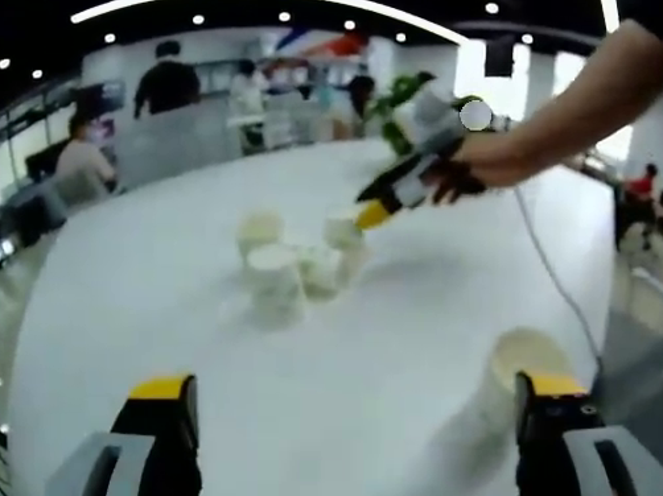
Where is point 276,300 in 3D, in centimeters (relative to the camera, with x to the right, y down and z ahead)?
(-5.9, 5.6, 29.6)

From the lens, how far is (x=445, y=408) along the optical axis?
0.716 feet

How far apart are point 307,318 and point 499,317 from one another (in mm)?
250

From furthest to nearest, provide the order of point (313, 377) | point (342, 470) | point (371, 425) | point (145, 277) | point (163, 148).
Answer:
point (163, 148) > point (145, 277) > point (313, 377) > point (371, 425) > point (342, 470)

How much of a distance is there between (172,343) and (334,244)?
24.9 centimetres

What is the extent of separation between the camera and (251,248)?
0.350 m

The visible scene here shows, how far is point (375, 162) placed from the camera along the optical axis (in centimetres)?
96.1

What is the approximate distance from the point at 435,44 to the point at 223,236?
5.936 meters

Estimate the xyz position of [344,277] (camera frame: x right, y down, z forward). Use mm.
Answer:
(17, 41, 387)

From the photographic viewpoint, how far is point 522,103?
3.587m

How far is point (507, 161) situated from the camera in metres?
0.257

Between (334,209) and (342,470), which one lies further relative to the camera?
(334,209)

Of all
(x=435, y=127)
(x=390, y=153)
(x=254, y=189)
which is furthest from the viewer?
(x=390, y=153)

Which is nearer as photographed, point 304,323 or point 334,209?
point 304,323

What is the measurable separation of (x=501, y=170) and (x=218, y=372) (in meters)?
0.381

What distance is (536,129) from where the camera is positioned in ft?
0.730

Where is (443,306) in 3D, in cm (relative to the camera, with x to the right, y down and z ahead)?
(14.4, 7.6, 33.8)

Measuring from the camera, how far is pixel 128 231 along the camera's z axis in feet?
1.817

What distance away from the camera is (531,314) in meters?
0.311

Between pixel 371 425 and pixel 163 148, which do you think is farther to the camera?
pixel 163 148

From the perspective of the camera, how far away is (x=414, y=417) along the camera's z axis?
21.4cm

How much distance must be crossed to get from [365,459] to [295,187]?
0.646 metres

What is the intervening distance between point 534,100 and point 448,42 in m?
1.999
